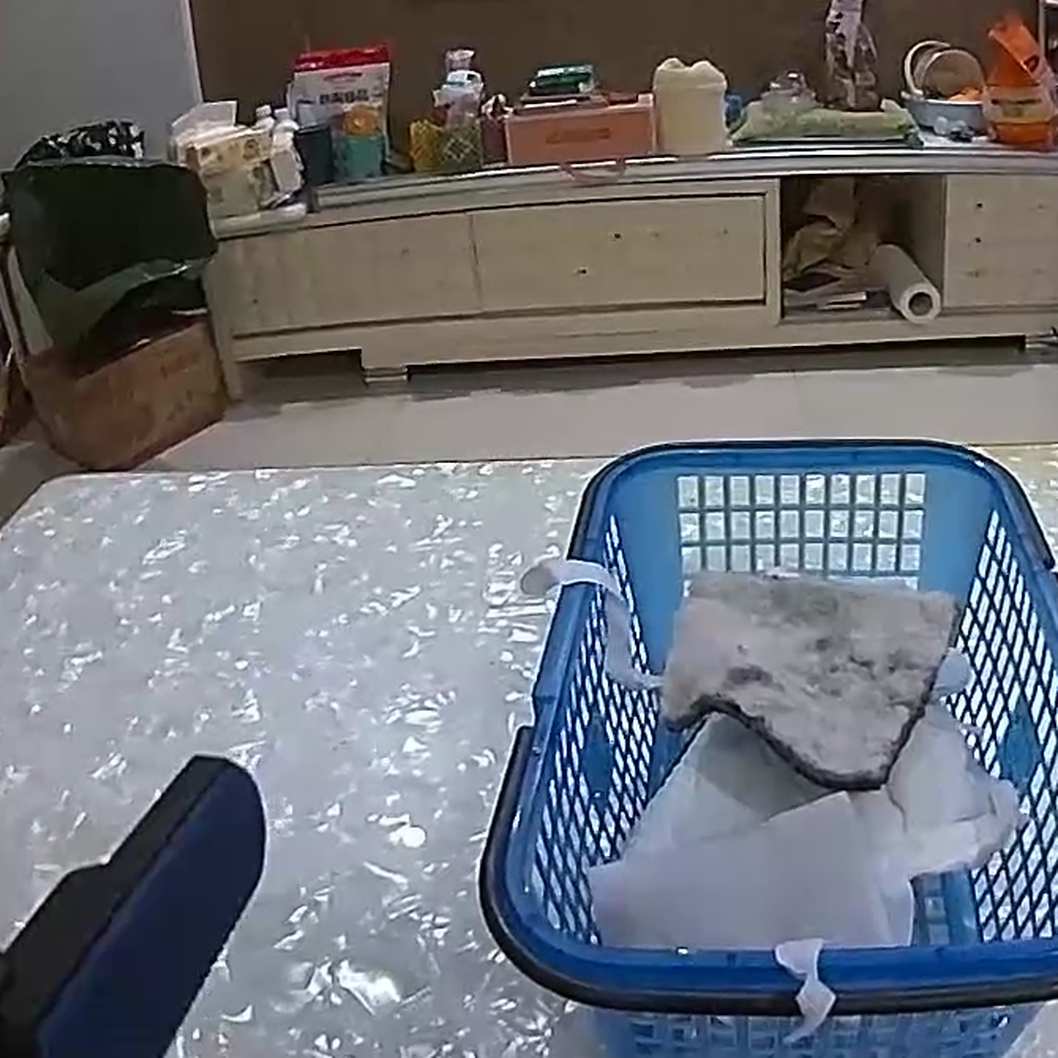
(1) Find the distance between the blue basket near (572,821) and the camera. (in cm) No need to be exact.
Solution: The blue basket near (572,821) sits about 28 cm away.
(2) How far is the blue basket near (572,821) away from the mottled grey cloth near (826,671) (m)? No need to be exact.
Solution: Roughly 0.10 m in a straight line.
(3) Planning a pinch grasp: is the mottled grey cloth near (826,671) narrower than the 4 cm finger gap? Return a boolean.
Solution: False
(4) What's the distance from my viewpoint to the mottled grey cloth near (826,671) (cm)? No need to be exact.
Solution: The mottled grey cloth near (826,671) sits about 31 cm away.
